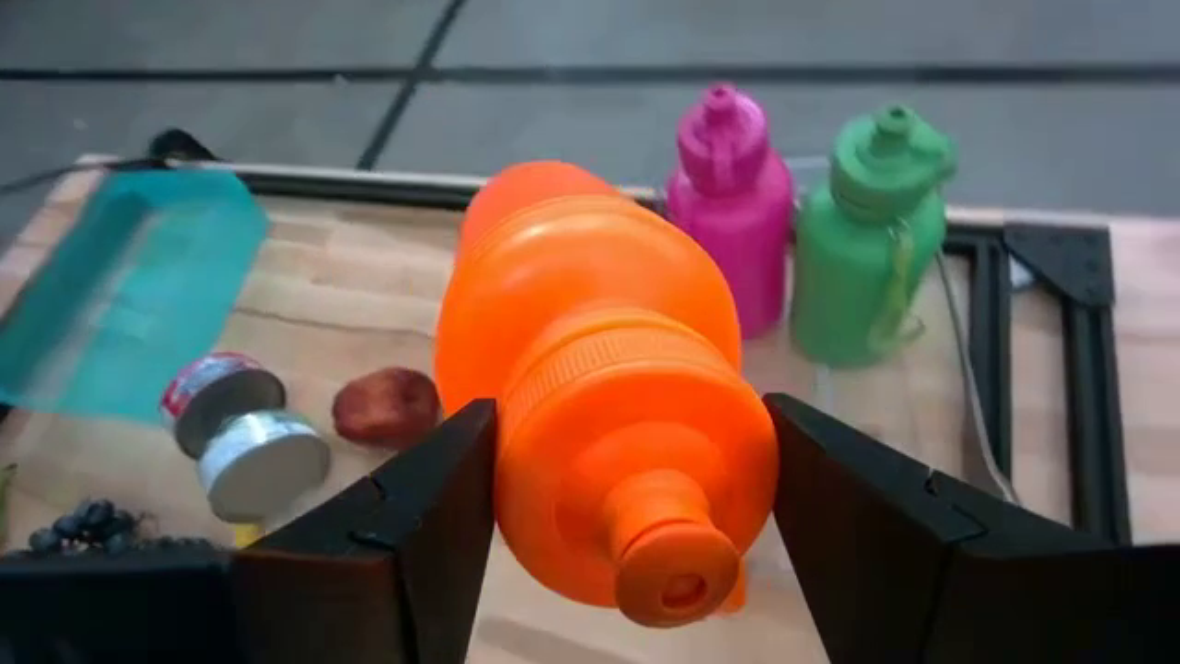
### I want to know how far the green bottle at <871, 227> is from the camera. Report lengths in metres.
0.295 metres.

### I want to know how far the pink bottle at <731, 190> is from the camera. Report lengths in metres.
0.321 metres.

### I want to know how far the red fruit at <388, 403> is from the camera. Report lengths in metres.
0.429 metres.

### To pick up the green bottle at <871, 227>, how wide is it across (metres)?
0.069 metres.

